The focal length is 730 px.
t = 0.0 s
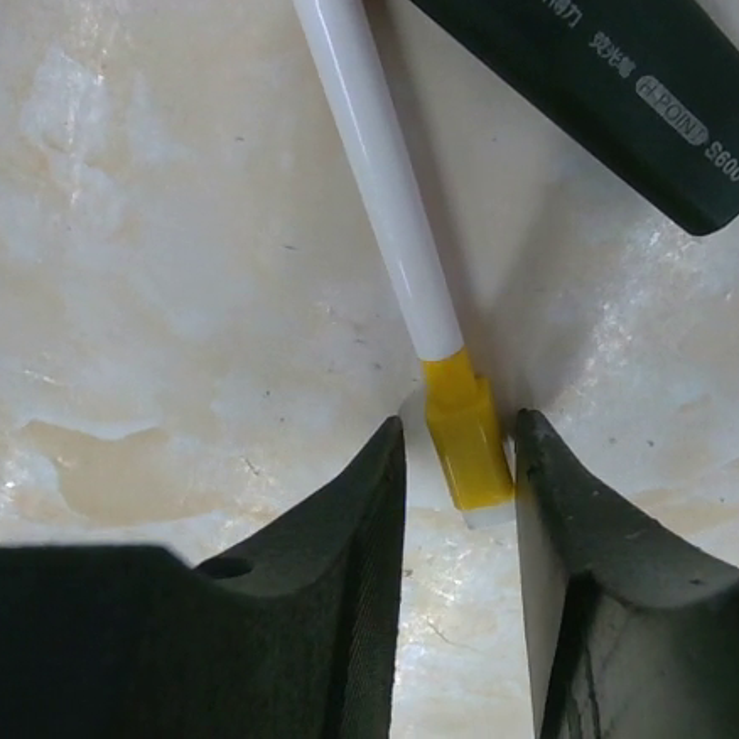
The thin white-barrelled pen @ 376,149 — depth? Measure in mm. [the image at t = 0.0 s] about 116mm
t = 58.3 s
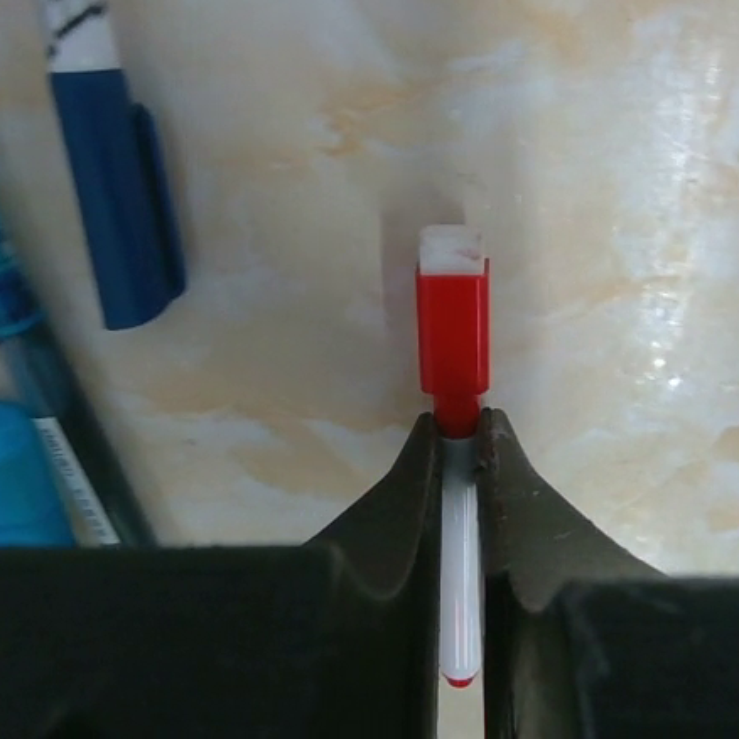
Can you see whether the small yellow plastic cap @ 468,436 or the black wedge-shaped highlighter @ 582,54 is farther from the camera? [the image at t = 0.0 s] the small yellow plastic cap
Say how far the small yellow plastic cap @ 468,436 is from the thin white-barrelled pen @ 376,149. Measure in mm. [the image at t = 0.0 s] about 57mm
